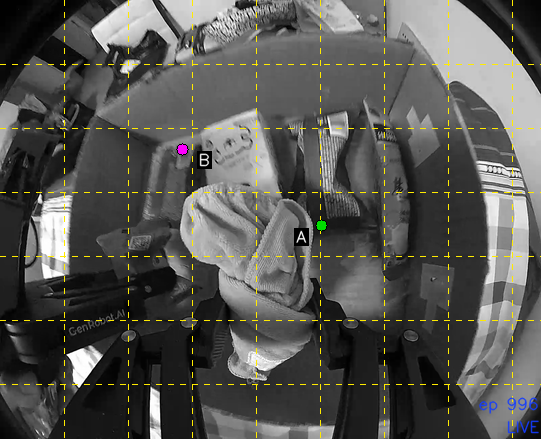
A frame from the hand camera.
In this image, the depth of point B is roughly 19 cm.
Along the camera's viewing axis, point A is 16 cm out.
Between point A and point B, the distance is 16 cm.
